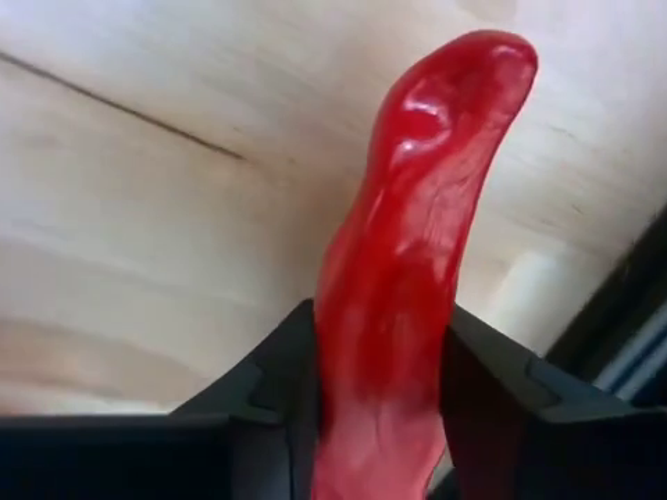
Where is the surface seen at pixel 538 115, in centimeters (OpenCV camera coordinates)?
(5.3, -3.5, 11.5)

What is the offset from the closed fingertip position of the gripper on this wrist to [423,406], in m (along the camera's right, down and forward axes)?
(0.006, 0.015, -0.014)

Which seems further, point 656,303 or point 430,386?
point 656,303

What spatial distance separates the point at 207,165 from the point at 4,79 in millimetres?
42

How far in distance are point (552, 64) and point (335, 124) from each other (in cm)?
5.6

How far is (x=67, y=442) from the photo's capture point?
0.111ft

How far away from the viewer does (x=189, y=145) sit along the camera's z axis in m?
0.103

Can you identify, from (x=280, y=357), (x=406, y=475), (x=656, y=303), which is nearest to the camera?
(x=280, y=357)

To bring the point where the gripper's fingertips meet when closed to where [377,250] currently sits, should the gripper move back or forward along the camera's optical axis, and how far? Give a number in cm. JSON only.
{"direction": "back", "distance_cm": 2.3}

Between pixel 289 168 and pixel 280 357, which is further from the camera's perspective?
pixel 289 168

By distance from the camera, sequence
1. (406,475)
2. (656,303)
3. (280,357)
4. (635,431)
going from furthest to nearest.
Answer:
(656,303) > (406,475) > (280,357) > (635,431)

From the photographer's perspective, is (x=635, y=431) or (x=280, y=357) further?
(x=280, y=357)

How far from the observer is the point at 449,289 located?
8.9 centimetres

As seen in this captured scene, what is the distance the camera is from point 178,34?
3.59 inches

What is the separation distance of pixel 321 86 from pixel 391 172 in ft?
0.110

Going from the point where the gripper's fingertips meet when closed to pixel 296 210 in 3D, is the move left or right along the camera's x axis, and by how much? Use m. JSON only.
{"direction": "left", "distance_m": 0.022}

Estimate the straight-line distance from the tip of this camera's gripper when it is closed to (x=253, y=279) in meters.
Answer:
0.039

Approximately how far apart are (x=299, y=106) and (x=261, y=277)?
4.7cm

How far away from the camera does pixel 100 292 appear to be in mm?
117

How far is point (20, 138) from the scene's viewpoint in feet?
0.313

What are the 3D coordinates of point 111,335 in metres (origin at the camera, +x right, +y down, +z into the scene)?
(-0.061, 0.023, 0.124)

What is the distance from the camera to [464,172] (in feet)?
0.270

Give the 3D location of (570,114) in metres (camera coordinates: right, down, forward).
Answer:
(0.062, -0.036, 0.117)

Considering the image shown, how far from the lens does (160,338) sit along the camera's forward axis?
0.419ft

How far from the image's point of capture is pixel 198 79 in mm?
96

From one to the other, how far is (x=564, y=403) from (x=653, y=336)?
10.9cm

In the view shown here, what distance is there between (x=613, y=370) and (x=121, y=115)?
16.3cm
